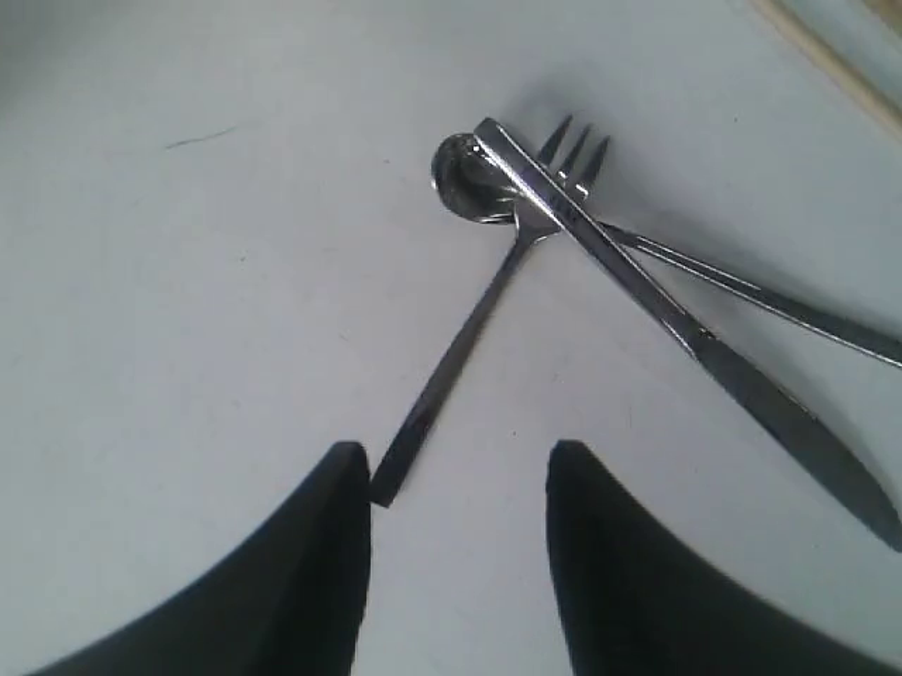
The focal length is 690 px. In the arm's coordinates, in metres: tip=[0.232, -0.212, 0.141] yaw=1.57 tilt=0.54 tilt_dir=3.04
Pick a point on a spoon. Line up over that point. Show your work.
Spoon: at (462, 176)
Where the gripper would land: (431, 460)
Offset right in the image: about 0.011 m
Offset up in the image: about 0.100 m
Image right, in the arm's axes = (cos(yaw), sin(yaw)) = (cos(1.57), sin(1.57)) = (0.001, 1.000)
Image up, in the arm's axes = (-sin(yaw), cos(yaw)) = (-1.000, 0.001)
Move = offset right * image right + offset up * image up = 0.011 * (0.001, 1.000) + 0.100 * (-1.000, 0.001) = (-0.100, 0.011) m
Goal = tip + move = (0.232, -0.212) + (-0.100, 0.011) = (0.132, -0.201) m
Distance to move = sqrt((-0.100)^2 + 0.011^2) = 0.101 m
Lined up already (within 0.02 m)? 0.101 >= 0.02, so no
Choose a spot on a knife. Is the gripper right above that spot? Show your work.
Knife: at (661, 303)
Where the gripper would land: (431, 460)
Offset right in the image: about 0.083 m
Offset up in the image: about 0.056 m
Image right, in the arm's axes = (cos(yaw), sin(yaw)) = (cos(1.57), sin(1.57)) = (0.001, 1.000)
Image up, in the arm's axes = (-sin(yaw), cos(yaw)) = (-1.000, 0.001)
Move = offset right * image right + offset up * image up = 0.083 * (0.001, 1.000) + 0.056 * (-1.000, 0.001) = (-0.056, 0.083) m
Goal = tip + move = (0.232, -0.212) + (-0.056, 0.083) = (0.176, -0.129) m
Distance to move = sqrt((-0.056)^2 + 0.083^2) = 0.100 m
Lined up (within 0.02 m)? 0.100 >= 0.02, so no
